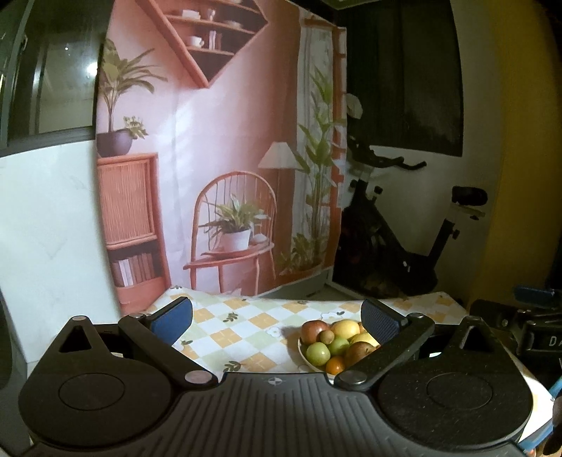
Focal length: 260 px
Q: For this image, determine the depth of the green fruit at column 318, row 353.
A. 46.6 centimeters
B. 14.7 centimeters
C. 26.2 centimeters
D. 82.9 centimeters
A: A
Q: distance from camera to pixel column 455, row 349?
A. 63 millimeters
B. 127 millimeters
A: A
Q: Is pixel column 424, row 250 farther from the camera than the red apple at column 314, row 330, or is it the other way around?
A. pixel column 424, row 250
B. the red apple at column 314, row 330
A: A
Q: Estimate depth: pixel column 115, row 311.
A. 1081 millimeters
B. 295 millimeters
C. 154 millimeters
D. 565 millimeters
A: A
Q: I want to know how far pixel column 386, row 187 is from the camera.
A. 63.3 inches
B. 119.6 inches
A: A
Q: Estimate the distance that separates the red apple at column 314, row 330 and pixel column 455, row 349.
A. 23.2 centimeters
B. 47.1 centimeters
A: B
